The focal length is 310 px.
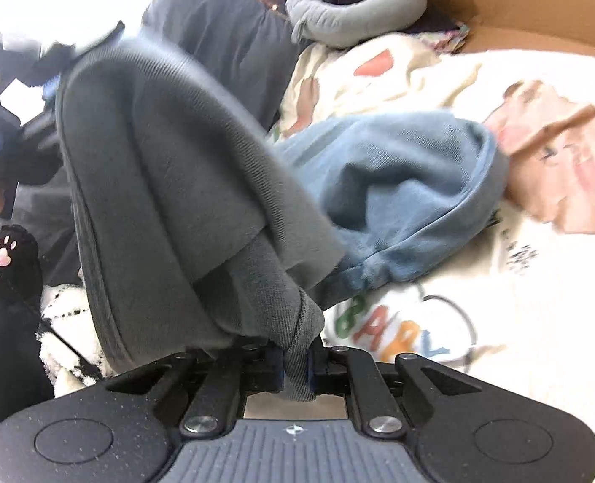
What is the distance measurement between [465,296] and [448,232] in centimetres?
5.8

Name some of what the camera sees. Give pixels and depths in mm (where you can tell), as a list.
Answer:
- cream bed sheet (531,310): 189 mm
- ribbed cuff (299,327)
- pink paw (4,258)

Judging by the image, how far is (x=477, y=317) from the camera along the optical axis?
0.716ft

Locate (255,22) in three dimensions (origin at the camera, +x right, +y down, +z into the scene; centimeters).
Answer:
(-9.6, -51.0, 59.5)

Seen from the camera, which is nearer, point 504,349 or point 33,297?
point 504,349

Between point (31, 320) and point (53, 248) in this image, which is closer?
point (31, 320)

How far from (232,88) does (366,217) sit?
0.483 meters

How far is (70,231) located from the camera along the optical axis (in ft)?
2.125

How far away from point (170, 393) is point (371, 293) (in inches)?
10.13

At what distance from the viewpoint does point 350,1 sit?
507 millimetres

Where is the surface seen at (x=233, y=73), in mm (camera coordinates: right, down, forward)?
(-141, -376, 618)

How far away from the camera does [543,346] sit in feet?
0.552

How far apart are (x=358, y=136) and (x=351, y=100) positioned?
0.644 feet

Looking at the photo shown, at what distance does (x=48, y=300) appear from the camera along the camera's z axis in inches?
20.83

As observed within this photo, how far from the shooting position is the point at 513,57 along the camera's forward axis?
32.2cm

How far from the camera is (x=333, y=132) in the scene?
0.391 m

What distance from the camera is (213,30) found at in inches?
22.53

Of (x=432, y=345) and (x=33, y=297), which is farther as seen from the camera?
(x=33, y=297)
